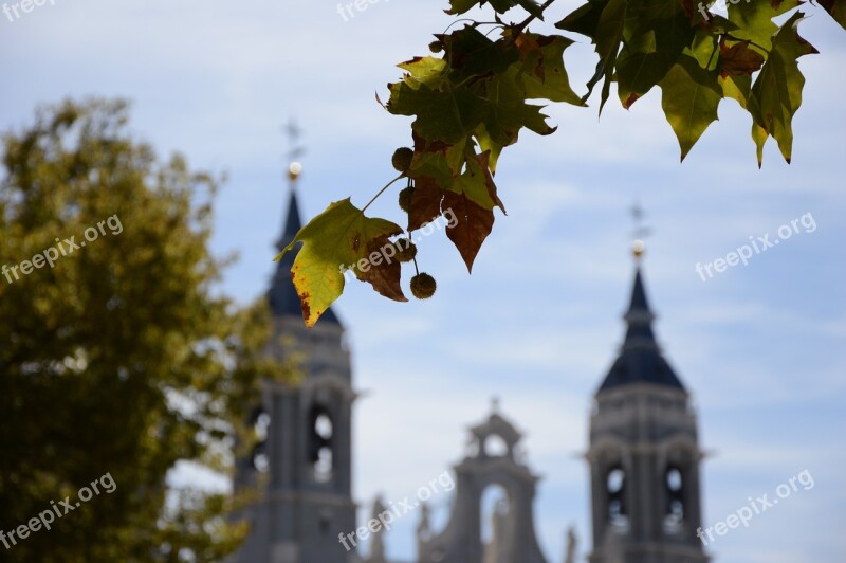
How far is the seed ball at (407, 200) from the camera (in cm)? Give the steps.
Edge pixels: (410, 186), (405, 211)
Actual span ~ 4.3 cm
Span in pixels = sqrt((410 - 405)**2 + (211 - 186)**2) = 25 px
Focal length ~ 2620 px
Distance from the camera = focal length * actual span / span in pixels = 2620 * 4.3 / 25 = 450.6 cm
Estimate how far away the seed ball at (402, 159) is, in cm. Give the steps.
Edge pixels: (402, 147), (402, 172)
Actual span ~ 4.1 cm
Span in pixels = 172 - 147 = 25 px
Distance from the camera = focal length * actual span / span in pixels = 2620 * 4.1 / 25 = 429.7 cm
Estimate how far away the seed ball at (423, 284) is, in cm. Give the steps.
Edge pixels: (423, 272), (423, 299)
Actual span ~ 4.5 cm
Span in pixels = 299 - 272 = 27 px
Distance from the camera = focal length * actual span / span in pixels = 2620 * 4.5 / 27 = 436.7 cm
